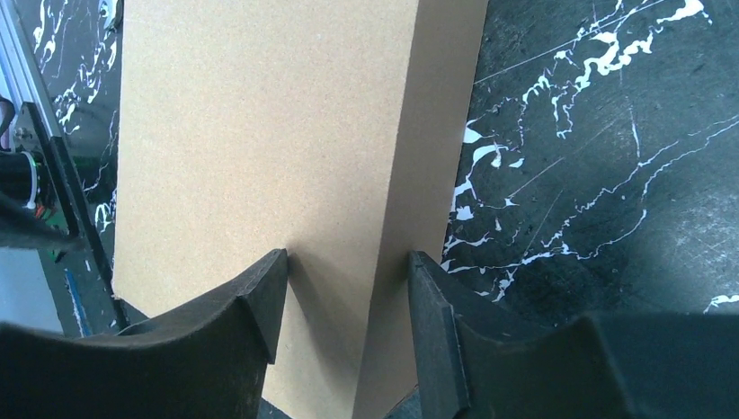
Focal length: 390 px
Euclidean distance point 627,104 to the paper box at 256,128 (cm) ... 14
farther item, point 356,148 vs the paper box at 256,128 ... paper box at 256,128
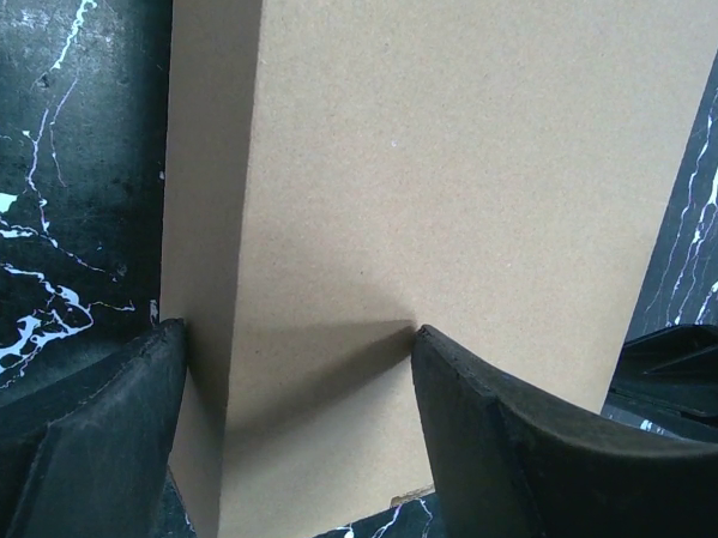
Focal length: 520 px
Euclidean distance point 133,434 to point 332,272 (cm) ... 6
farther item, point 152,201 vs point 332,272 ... point 152,201
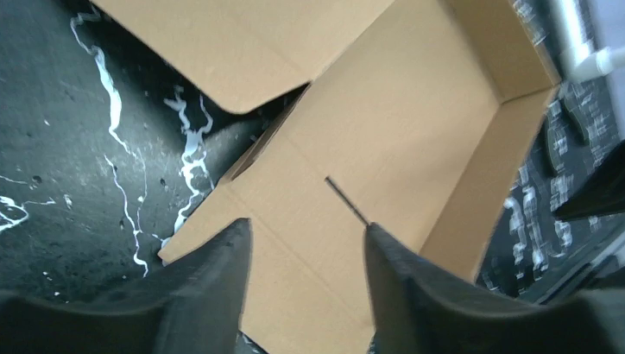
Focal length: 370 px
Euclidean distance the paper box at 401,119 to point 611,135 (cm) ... 49
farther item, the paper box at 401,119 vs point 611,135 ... point 611,135
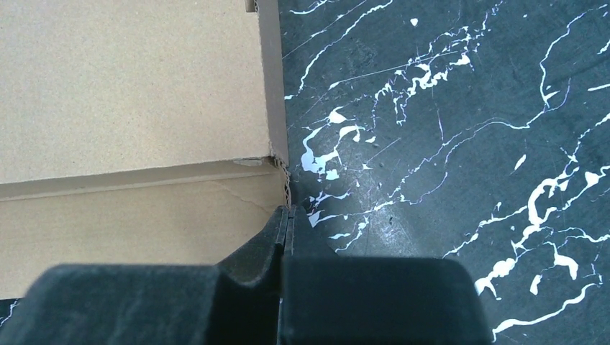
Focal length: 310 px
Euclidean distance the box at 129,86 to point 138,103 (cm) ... 1
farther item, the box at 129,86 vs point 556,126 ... point 556,126
